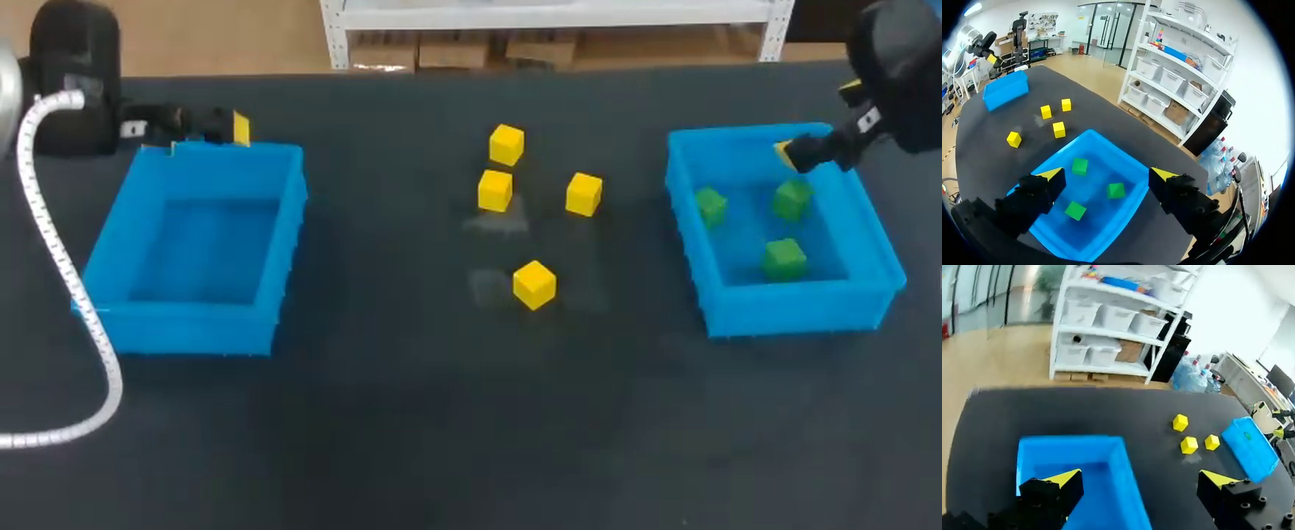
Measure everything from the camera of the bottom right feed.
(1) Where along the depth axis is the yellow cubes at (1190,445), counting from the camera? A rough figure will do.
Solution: About 34cm.
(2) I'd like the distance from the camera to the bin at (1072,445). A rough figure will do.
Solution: About 24cm.
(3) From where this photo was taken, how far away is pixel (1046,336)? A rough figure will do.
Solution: About 223cm.
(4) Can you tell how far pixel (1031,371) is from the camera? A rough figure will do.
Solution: About 155cm.
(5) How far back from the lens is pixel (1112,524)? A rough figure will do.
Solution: About 20cm.
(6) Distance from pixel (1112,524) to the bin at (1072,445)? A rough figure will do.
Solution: About 15cm.
